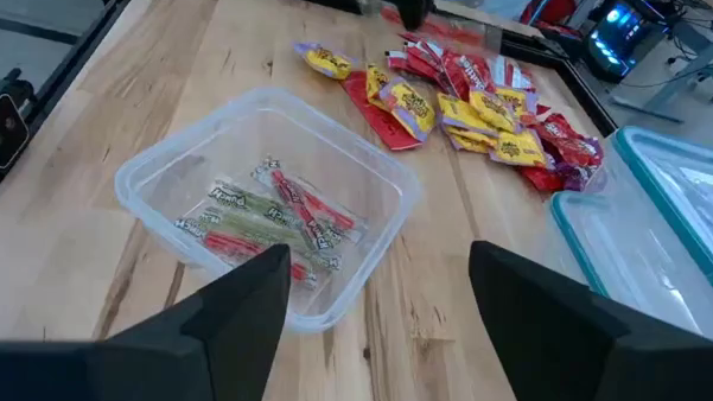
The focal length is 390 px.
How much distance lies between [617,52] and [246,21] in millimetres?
3990

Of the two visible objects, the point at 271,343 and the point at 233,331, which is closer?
the point at 233,331

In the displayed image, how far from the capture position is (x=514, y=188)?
0.468 m

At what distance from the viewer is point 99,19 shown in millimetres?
435

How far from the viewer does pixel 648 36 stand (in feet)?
10.936

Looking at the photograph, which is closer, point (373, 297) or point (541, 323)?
point (541, 323)

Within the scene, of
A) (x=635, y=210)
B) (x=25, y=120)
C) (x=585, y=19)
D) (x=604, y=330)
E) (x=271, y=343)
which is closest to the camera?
(x=604, y=330)

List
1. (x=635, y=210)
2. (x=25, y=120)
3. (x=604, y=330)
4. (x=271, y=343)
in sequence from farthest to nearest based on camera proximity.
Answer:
(x=25, y=120)
(x=635, y=210)
(x=271, y=343)
(x=604, y=330)

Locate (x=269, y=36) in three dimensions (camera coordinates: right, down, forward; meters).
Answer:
(-0.119, -0.225, 0.522)

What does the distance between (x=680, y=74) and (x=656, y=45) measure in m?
0.319

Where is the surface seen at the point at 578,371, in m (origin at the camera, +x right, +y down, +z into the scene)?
(0.038, 0.029, 0.066)

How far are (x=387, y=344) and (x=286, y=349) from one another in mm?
77

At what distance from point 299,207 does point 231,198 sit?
0.196 ft

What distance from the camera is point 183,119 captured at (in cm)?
37.6

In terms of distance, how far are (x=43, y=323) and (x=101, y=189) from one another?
0.360 feet

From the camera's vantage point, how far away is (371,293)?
1.043ft

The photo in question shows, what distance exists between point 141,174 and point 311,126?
0.145 m

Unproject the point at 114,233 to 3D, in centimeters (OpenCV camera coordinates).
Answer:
(-18.0, 2.4, 28.2)

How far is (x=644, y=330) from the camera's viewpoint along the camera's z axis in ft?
0.200

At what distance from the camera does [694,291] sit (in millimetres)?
232

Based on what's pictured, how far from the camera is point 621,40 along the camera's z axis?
3425mm

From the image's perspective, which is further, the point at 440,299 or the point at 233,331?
the point at 440,299

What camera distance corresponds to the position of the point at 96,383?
0.110ft
